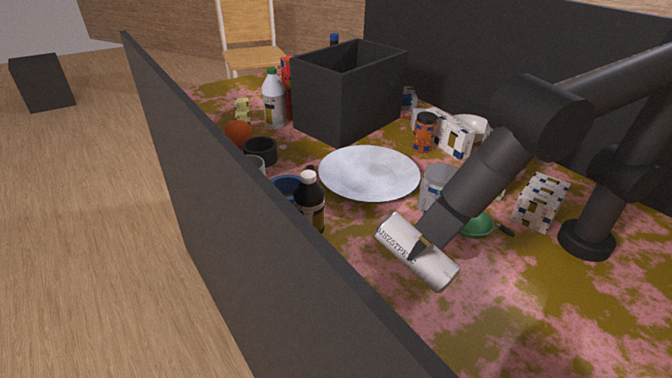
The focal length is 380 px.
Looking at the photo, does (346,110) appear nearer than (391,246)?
No

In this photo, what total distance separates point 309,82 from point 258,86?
488 millimetres

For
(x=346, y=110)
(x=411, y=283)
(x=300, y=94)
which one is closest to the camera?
(x=411, y=283)

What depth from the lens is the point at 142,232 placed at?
1.910 meters

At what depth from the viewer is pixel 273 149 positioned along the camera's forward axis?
99.4 centimetres

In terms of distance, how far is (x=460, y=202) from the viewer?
49.0 centimetres

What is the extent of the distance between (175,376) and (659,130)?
4.940 feet

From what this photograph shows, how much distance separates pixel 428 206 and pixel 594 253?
0.326 m

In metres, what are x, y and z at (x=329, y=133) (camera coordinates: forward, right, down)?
(1.082, -0.018, -0.161)

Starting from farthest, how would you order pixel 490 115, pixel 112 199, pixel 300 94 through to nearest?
1. pixel 112 199
2. pixel 300 94
3. pixel 490 115

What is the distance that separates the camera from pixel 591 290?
2.275 feet

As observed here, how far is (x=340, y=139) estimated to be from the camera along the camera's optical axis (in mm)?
1066

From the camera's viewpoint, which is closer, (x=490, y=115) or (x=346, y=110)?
(x=490, y=115)

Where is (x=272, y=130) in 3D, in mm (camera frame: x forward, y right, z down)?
(1179, -198, -184)

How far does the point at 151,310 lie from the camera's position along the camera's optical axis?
1541 millimetres

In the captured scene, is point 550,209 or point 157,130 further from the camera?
point 157,130

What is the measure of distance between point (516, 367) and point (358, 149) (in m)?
0.648

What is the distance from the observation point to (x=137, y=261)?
5.760 feet

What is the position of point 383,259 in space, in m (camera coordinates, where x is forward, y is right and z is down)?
(0.746, 0.094, 0.140)

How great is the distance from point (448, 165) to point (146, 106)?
103.8 cm

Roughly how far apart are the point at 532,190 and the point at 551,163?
0.881 feet

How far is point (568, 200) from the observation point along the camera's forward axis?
0.912 meters

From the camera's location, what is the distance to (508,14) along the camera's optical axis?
47.68 inches
